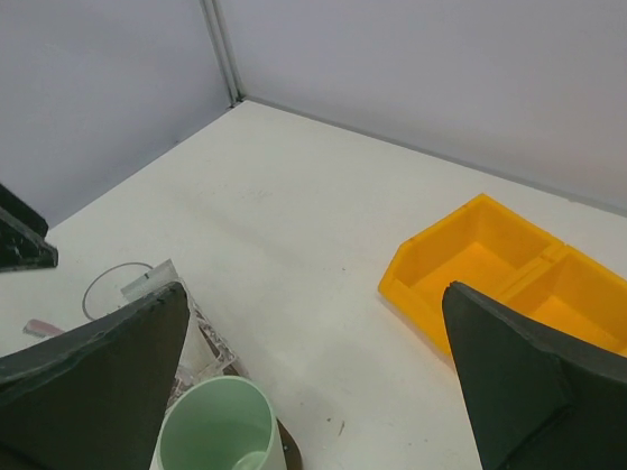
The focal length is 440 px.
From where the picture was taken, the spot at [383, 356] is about 50.2cm away.
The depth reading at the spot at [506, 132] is 67.0cm.
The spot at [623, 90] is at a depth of 53.5cm.
